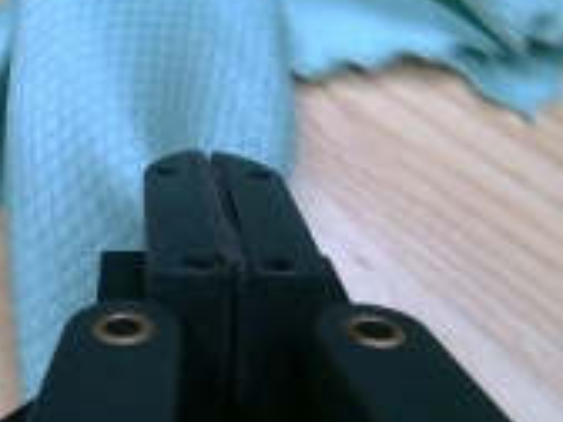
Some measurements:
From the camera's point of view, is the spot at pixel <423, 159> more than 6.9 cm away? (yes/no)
yes
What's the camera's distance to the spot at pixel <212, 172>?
approx. 10.0 cm
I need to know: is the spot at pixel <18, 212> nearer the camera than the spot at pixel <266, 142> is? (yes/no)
yes
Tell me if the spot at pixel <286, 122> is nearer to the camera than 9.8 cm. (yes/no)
no
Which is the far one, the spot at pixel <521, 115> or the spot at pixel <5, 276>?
the spot at pixel <521, 115>
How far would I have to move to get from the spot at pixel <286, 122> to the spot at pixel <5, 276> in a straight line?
approx. 6.4 cm
